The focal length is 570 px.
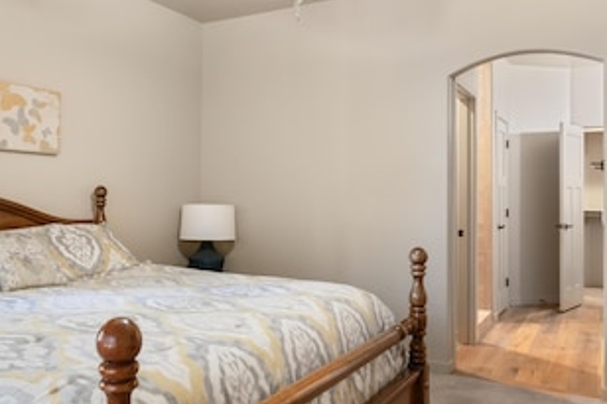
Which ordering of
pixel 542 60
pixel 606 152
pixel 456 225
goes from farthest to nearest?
pixel 542 60, pixel 456 225, pixel 606 152

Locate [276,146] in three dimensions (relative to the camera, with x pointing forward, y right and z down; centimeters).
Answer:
(446, -22, -43)

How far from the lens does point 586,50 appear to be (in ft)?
11.4

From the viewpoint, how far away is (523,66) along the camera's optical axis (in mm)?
6513

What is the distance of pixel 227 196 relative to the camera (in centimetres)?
469

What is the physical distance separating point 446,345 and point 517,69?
12.6 ft

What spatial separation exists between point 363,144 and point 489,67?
1913 millimetres

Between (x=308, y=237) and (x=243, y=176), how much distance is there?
2.48 feet

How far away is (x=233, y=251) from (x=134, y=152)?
1.14 m

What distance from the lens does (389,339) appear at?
2.46 metres

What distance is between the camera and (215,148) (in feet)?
15.6

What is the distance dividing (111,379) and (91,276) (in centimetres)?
212

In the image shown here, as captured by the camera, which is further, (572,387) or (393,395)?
(572,387)

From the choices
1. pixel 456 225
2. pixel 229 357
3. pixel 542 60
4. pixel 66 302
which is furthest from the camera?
pixel 542 60

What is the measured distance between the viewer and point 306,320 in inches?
83.3

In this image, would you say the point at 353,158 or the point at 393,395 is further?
the point at 353,158

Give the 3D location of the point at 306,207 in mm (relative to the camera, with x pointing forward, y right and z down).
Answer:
(4370, 10, 41)

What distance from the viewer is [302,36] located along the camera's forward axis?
4.35 m

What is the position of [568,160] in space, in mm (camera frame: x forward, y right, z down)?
(5947, 2638, -424)

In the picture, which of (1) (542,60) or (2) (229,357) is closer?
(2) (229,357)

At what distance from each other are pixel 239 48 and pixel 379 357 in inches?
119

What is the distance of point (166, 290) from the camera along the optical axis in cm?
256

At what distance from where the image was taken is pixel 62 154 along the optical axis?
3.55 m
